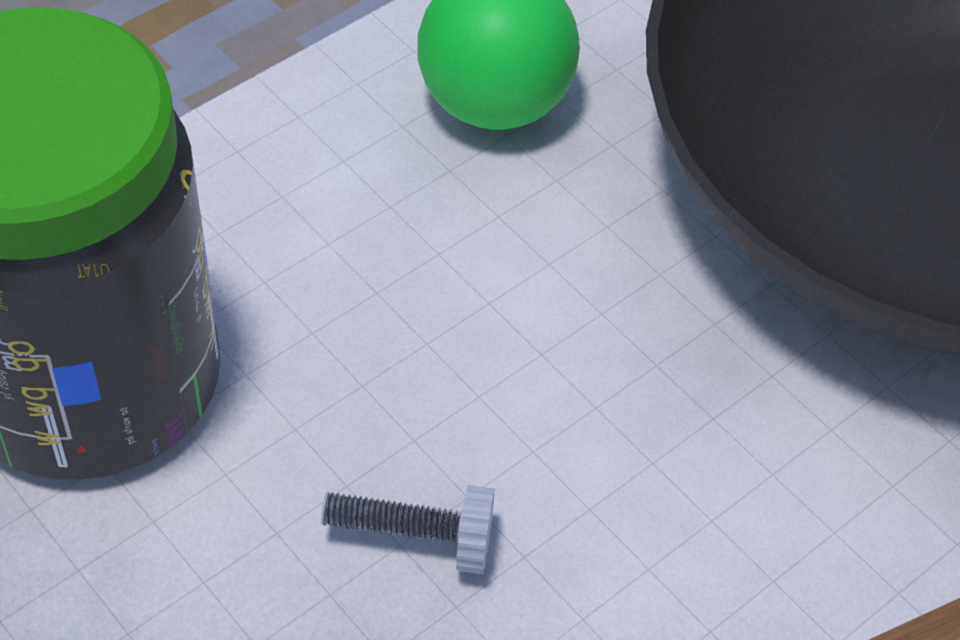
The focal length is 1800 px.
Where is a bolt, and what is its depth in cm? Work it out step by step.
Position in the image: (421, 522)
Opposite edges: (322, 509), (489, 531)
Span in the image = √((489 − 322)² + (531 − 509)²) = 168 px
Physical span ≈ 3.8 cm
Distance = focal length × physical span / span in the image = 1800 × 3.8 / 168 = 40.7 cm
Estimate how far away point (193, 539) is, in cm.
40.9
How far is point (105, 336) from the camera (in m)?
0.371
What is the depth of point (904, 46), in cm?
50.4
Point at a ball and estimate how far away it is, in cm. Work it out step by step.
Position in the image: (498, 58)
Opposite edges: (419, 65), (577, 65)
Span in the image = 577 − 419 = 158 px
Physical span ≈ 4.1 cm
Distance = focal length × physical span / span in the image = 1800 × 4.1 / 158 = 46.7 cm
